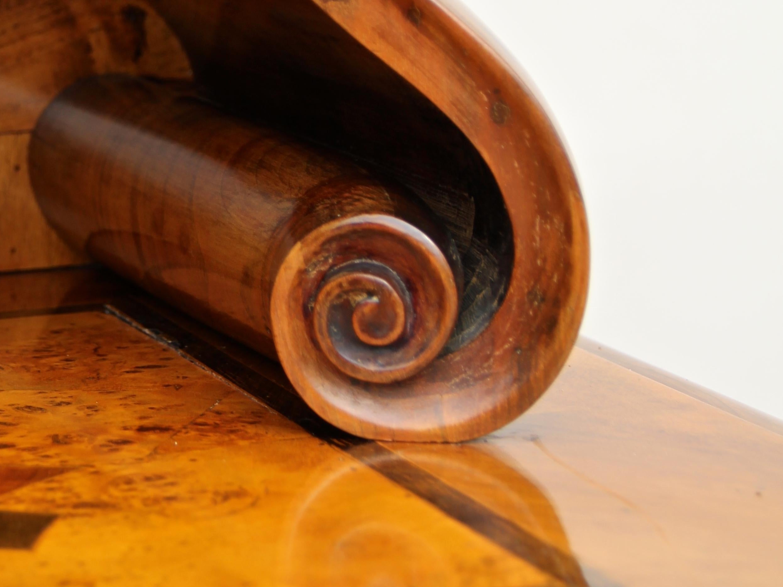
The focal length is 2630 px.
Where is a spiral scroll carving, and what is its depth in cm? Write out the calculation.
Position in the image: (363, 304)
Endpoints: (279, 353), (447, 254)
Apparent size = sqrt((447 - 279)^2 + (353 - 254)^2) = 195 px
True size ≈ 4.1 cm
Depth = focal length * true size / apparent size = 2630 * 4.1 / 195 = 55.3 cm
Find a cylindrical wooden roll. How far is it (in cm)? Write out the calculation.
Position in the image: (257, 239)
Endpoints: (47, 112), (438, 353)
Apparent size = sqrt((438 - 47)^2 + (353 - 112)^2) = 459 px
True size ≈ 10.1 cm
Depth = focal length * true size / apparent size = 2630 * 10.1 / 459 = 57.9 cm
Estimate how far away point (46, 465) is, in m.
0.53
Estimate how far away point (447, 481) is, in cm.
52.8
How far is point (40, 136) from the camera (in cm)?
69.9
